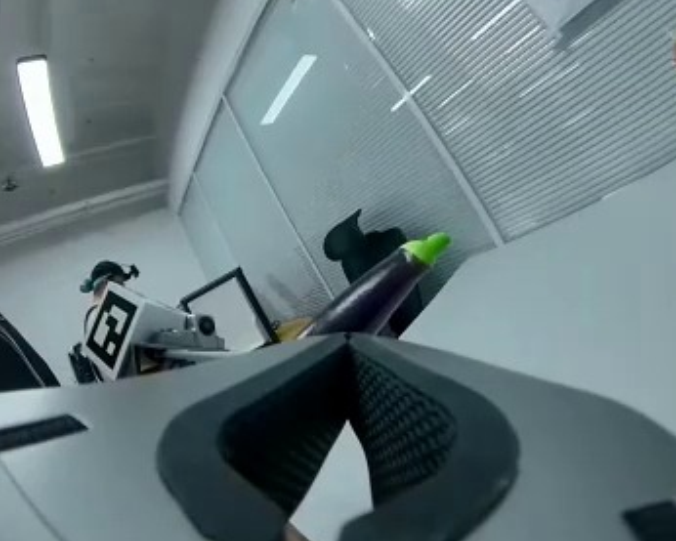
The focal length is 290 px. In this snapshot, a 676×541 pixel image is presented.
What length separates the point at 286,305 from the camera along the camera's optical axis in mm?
2467

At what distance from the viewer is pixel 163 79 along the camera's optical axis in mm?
2586

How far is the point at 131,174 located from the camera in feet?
11.927

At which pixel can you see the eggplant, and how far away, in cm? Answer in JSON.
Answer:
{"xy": [372, 291], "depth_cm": 19.1}

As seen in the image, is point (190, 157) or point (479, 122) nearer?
point (479, 122)

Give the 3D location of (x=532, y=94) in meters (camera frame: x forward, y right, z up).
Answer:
(0.721, 0.633, 0.538)

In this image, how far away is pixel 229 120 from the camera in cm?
195.7

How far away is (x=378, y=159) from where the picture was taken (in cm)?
125.2

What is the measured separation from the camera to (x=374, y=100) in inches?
44.09

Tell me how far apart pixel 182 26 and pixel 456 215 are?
285.0 centimetres

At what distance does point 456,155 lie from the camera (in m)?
1.004

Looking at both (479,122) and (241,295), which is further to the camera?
(241,295)

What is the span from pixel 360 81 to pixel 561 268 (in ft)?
3.542

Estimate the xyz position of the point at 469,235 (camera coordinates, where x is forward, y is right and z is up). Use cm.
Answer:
(112.2, 53.0, 12.7)

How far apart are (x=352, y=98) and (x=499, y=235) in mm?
877

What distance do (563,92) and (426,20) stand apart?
564 mm

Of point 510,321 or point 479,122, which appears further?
point 479,122

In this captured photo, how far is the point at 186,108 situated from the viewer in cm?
237.8
